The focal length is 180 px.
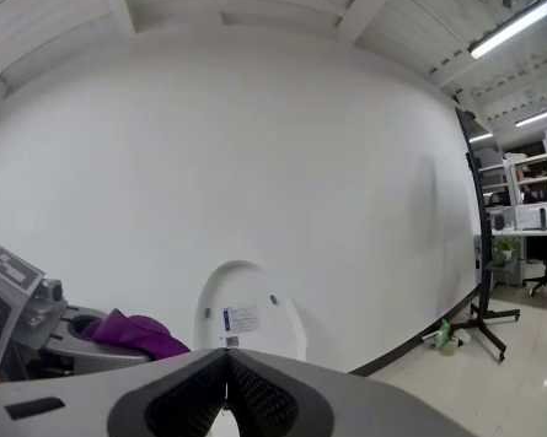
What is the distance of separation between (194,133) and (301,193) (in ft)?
1.982

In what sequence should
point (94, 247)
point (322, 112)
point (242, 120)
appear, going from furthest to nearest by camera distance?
point (322, 112)
point (242, 120)
point (94, 247)

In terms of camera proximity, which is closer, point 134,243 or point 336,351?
point 134,243

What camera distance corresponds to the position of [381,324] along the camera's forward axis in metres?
1.097

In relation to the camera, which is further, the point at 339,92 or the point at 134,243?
the point at 339,92

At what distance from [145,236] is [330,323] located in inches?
41.73

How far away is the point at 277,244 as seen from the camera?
904mm

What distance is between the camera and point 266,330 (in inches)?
24.98

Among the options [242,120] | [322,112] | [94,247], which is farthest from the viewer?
[322,112]

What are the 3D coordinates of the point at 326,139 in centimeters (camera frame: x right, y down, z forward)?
(31.9, -46.8, 110.5)

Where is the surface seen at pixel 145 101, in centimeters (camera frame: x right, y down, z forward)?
(-60.0, -62.8, 74.3)

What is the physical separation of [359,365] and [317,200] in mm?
1113

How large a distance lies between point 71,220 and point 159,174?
45.7 cm

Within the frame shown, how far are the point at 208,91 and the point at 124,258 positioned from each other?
0.935 metres

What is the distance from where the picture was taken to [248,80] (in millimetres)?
982

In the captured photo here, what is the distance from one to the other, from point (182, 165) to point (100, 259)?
559 mm

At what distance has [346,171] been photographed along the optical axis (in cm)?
112.0

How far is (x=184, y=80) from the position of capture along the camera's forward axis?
0.840 m

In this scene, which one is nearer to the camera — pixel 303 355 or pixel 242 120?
pixel 303 355

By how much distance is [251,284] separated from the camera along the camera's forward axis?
67.2cm

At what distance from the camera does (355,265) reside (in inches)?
41.82

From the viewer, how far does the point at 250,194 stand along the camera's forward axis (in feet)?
2.881

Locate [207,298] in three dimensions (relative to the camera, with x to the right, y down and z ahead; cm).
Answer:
(-22.6, 28.1, 58.0)
